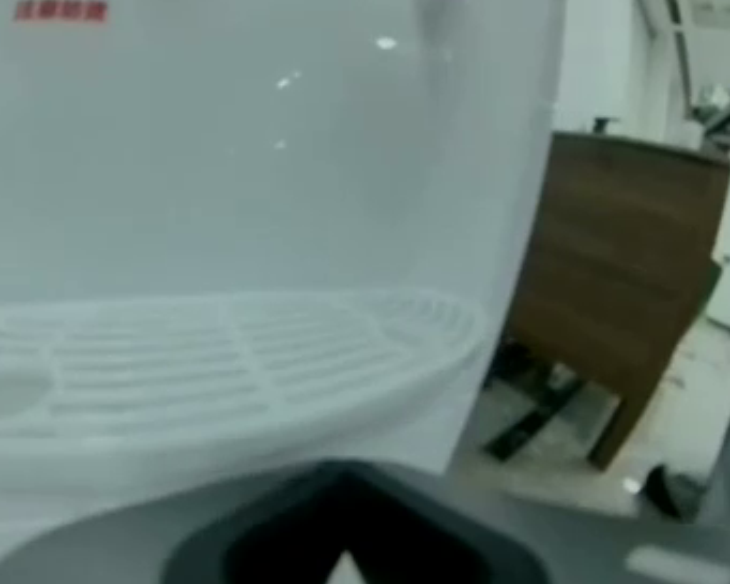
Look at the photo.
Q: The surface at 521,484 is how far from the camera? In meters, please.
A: about 0.592 m
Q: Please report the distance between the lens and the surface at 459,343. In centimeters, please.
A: about 12.4 cm
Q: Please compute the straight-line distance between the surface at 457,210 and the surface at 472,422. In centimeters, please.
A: about 74.6 cm
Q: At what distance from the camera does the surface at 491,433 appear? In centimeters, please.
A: about 73.3 cm
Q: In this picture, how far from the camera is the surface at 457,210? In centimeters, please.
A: about 15.2 cm
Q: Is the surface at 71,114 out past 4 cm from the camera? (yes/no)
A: yes
